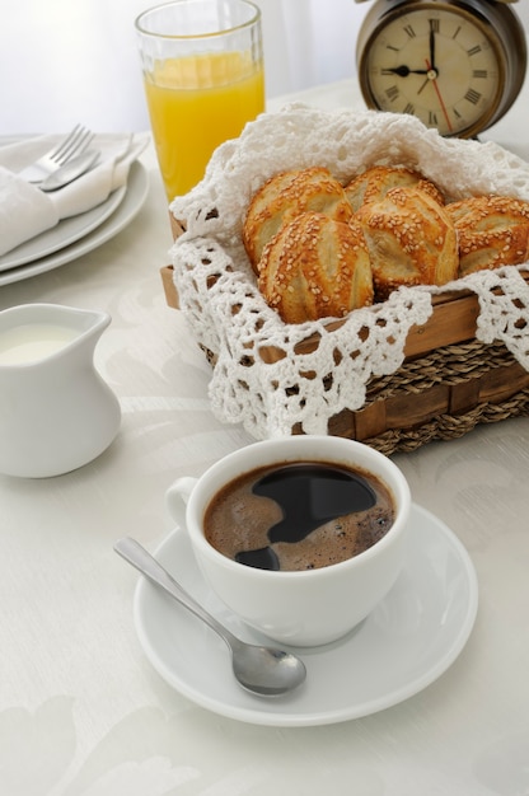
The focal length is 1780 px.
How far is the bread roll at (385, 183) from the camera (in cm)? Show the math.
Edges: (345, 195), (438, 188)
Physical size ≈ 4.7 cm
Apparent size = √((438 - 345)² + (195 - 188)²) = 93 px
Depth = focal length × physical size / apparent size = 1780 × 4.7 / 93 = 90.0 cm
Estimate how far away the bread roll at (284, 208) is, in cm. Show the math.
Edges: (242, 241), (339, 182)
Physical size ≈ 5.6 cm
Apparent size = √((339 - 242)² + (241 - 182)²) = 114 px
Depth = focal length × physical size / apparent size = 1780 × 5.6 / 114 = 87.4 cm
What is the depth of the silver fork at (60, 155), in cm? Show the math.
Edges: (26, 182), (90, 130)
Physical size ≈ 5.1 cm
Apparent size = √((90 - 26)² + (182 - 130)²) = 82 px
Depth = focal length × physical size / apparent size = 1780 × 5.1 / 82 = 110.7 cm
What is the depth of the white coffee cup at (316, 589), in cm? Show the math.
Edges: (167, 504), (410, 504)
Physical size ≈ 9.9 cm
Apparent size = 410 - 167 = 243 px
Depth = focal length × physical size / apparent size = 1780 × 9.9 / 243 = 72.5 cm
